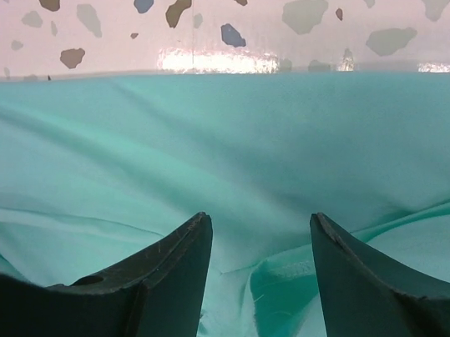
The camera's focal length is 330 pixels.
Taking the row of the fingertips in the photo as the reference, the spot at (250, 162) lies above it.
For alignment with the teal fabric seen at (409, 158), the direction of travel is right.
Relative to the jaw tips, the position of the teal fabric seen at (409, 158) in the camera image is higher.
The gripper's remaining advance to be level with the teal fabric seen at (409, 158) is 29 mm.
